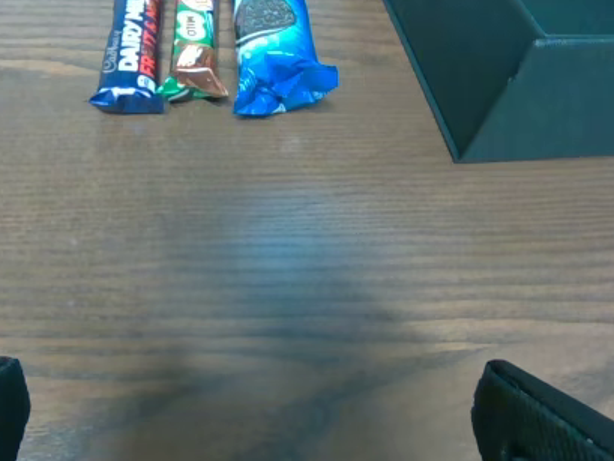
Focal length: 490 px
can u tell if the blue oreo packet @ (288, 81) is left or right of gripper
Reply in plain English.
From what I can see, right.

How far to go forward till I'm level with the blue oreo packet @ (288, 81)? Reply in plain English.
The blue oreo packet @ (288, 81) is 18.9 centimeters ahead.

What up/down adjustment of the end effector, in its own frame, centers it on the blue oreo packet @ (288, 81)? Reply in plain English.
The gripper's vertical error to the blue oreo packet @ (288, 81), expressed in its own frame, is 2.1 centimeters up.

